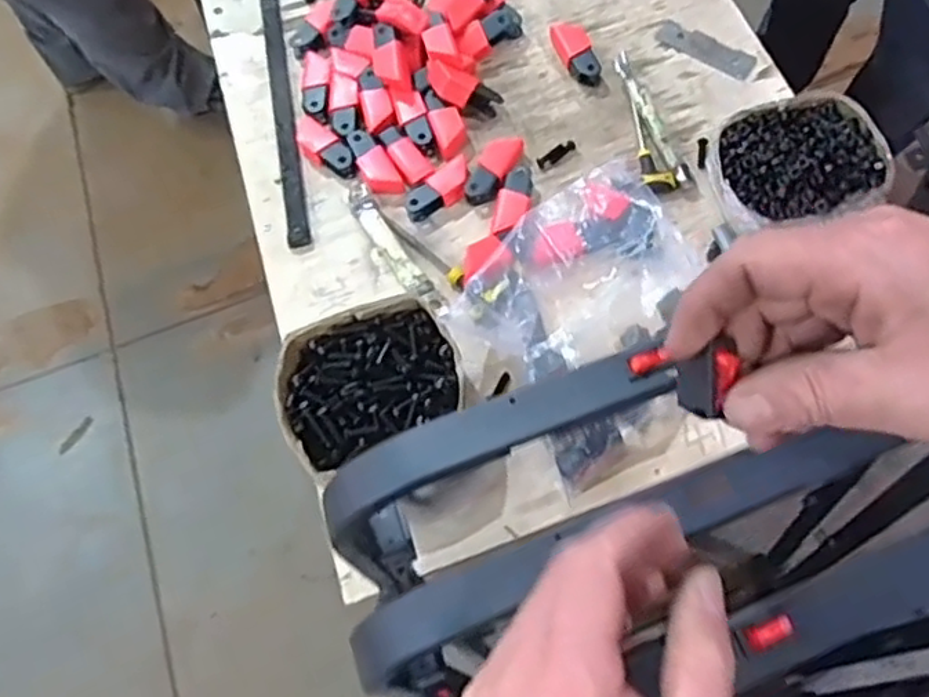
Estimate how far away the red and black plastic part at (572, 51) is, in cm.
92.3
